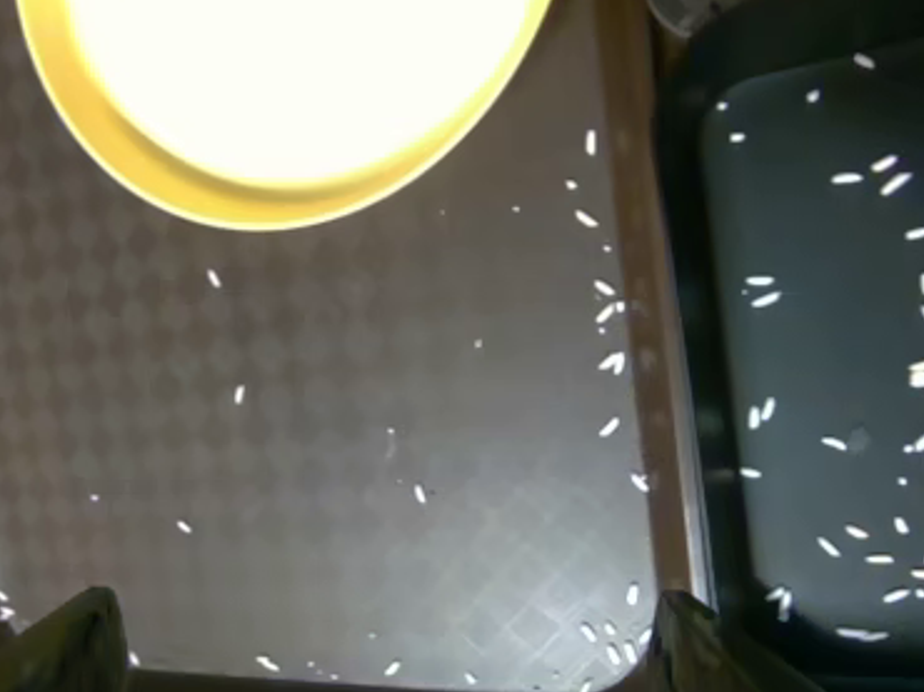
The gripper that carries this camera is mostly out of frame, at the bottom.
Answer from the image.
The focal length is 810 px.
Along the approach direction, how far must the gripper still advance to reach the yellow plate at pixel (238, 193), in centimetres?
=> Around 19.0 cm
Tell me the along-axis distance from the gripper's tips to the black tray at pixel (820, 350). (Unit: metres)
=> Around 0.124 m
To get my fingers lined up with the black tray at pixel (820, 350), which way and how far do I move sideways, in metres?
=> Right by 0.116 m
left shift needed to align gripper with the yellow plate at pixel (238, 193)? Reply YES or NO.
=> YES
